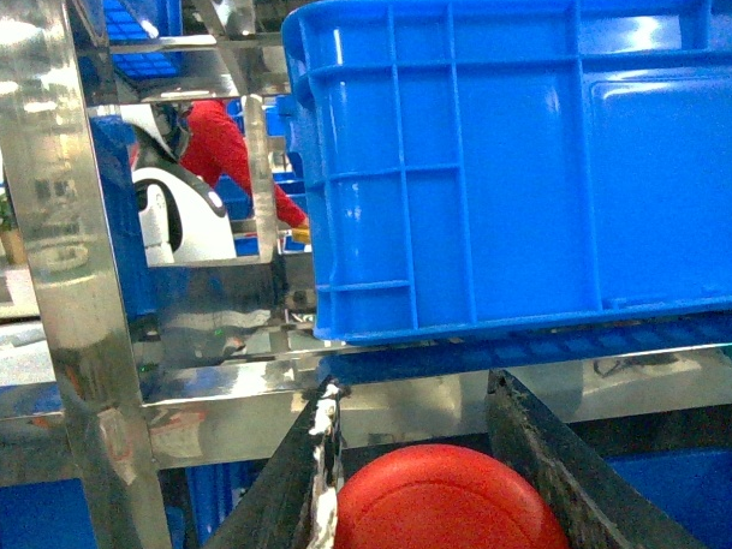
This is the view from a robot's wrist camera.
> Where along the depth axis is the surface at (x=210, y=398), counting from the camera?
235 mm
> Where along the depth axis is the blue shelf container at (x=519, y=162), counting from the camera?
234 mm
> Where along the depth axis is the red button at (x=441, y=505), counting from the camera?
69 mm
